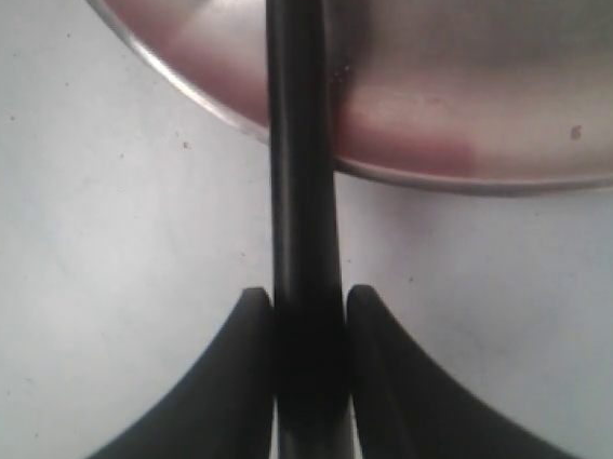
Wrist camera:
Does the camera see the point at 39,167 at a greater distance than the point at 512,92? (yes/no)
Yes.
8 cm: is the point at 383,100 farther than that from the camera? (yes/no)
Yes.
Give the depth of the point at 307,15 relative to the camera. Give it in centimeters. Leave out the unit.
11.7
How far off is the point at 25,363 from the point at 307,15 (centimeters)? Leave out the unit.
17.5
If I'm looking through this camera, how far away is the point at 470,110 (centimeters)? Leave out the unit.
12.1
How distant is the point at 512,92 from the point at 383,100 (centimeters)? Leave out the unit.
2.9
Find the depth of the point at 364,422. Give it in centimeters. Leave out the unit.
7.1
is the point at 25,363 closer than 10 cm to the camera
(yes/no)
No.
